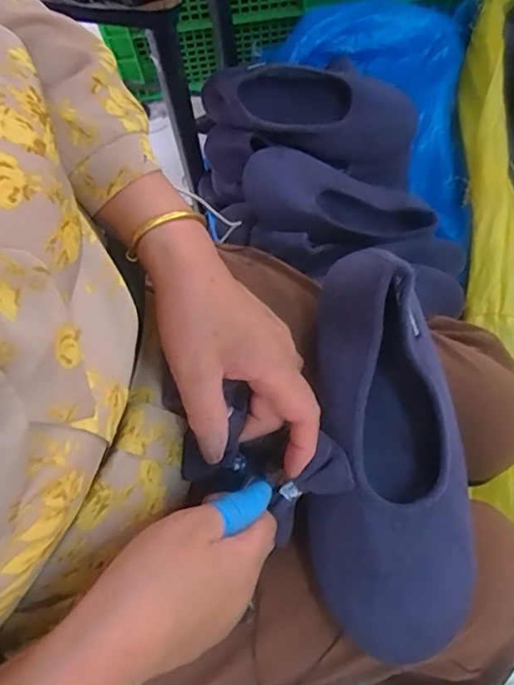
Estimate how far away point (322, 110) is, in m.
0.619
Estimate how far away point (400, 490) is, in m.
0.312
